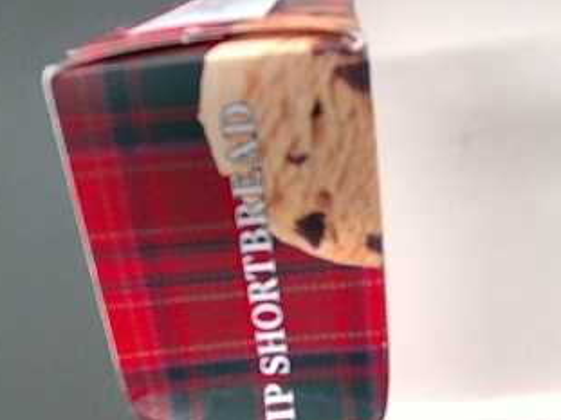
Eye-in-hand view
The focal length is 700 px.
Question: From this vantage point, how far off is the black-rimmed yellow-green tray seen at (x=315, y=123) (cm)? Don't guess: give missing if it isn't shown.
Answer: missing

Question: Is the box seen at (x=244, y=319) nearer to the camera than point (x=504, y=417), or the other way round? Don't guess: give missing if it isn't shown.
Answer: The box seen at (x=244, y=319).

